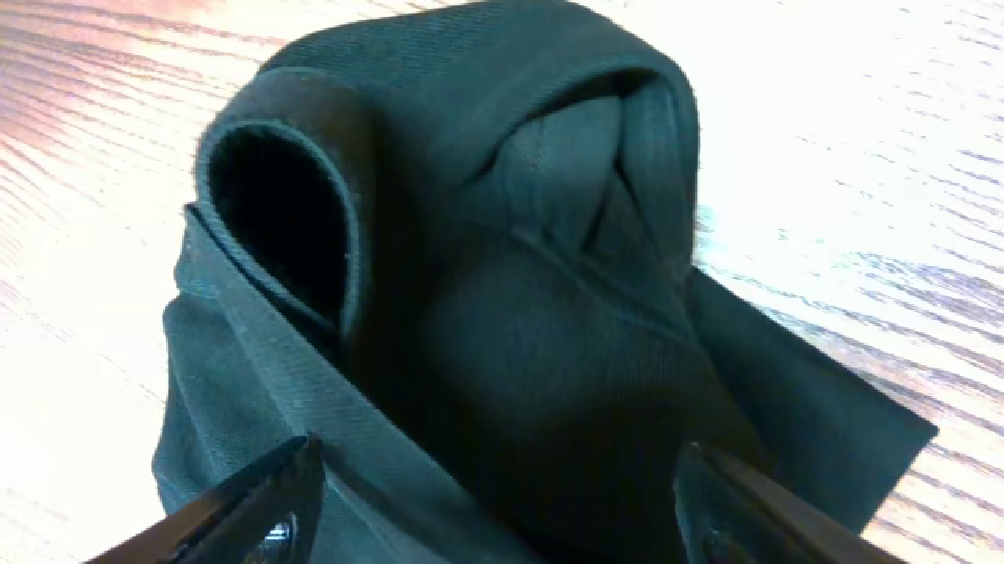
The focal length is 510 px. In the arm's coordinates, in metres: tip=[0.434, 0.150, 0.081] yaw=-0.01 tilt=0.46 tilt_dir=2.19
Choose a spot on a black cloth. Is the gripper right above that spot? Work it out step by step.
Black cloth: pixel (479, 300)
Spot straight below the gripper: (549, 391)
Offset right in the picture: about -0.022 m
Offset up in the picture: about 0.025 m
Picture right, in the arm's axes = (cos(yaw), sin(yaw)) = (cos(-0.01), sin(-0.01)) = (1.000, -0.010)
Picture up, in the arm's axes = (-sin(yaw), cos(yaw)) = (0.010, 1.000)
Move = offset right * picture right + offset up * picture up = -0.022 * (1.000, -0.010) + 0.025 * (0.010, 1.000) = (-0.022, 0.025) m
New position = tip + move = (0.434, 0.150) + (-0.022, 0.025) = (0.412, 0.175) m
Length of the move = sqrt((-0.022)^2 + 0.025^2) = 0.033 m
Lined up (within 0.02 m)? 0.033 >= 0.02, so no
